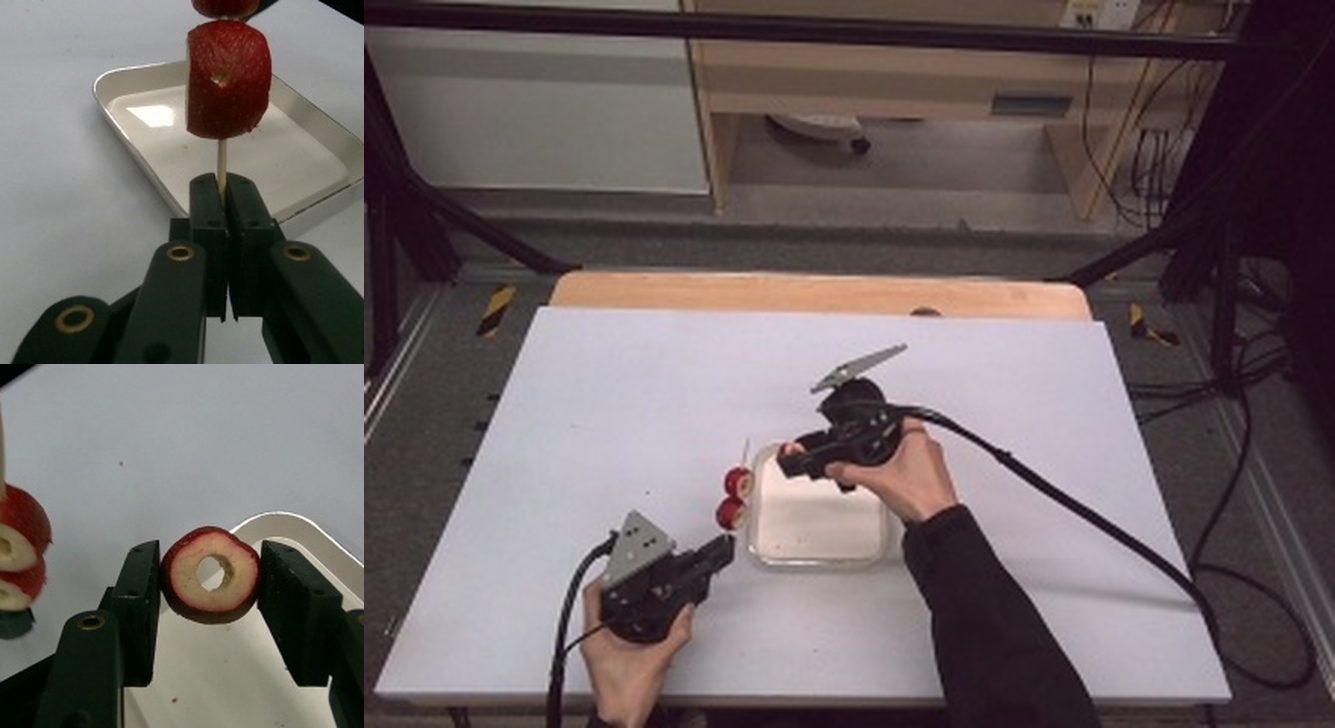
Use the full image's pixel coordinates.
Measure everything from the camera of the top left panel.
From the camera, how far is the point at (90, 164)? around 18.7 cm
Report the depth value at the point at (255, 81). around 7.1 cm
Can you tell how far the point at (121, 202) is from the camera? around 17.2 cm
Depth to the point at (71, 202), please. around 16.6 cm
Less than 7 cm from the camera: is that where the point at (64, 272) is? no
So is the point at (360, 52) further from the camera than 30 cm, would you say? yes
